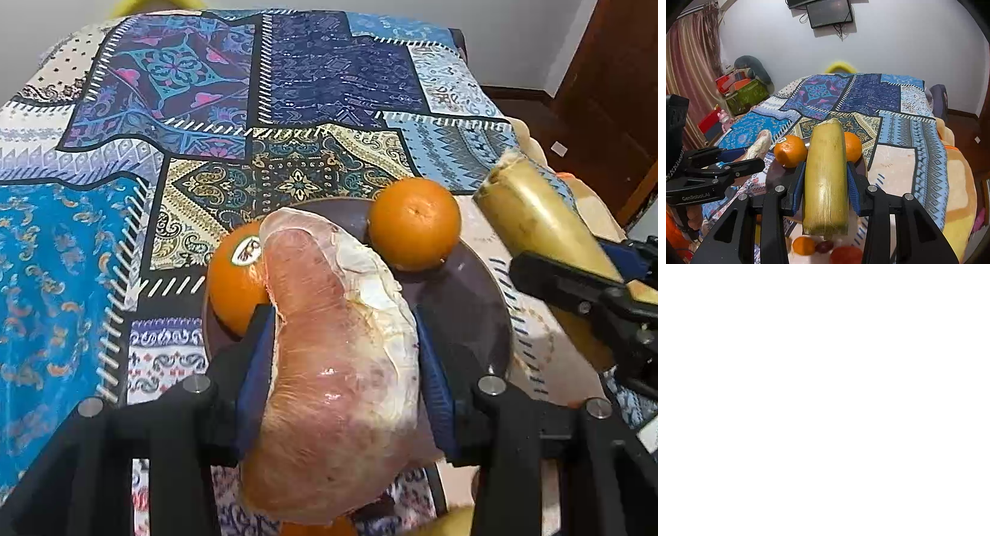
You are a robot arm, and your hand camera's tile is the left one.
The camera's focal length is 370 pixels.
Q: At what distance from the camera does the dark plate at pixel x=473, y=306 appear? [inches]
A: ~9.6 inches.
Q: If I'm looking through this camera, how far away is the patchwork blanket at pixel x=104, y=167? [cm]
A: ~25.7 centimetres.
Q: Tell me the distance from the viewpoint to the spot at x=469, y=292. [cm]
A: ~25.0 centimetres.
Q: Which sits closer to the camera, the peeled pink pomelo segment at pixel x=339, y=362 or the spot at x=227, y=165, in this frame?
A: The peeled pink pomelo segment at pixel x=339, y=362.
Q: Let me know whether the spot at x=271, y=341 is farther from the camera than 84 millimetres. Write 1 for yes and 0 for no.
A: 1
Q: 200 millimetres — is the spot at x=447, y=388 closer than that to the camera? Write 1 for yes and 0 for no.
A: 1
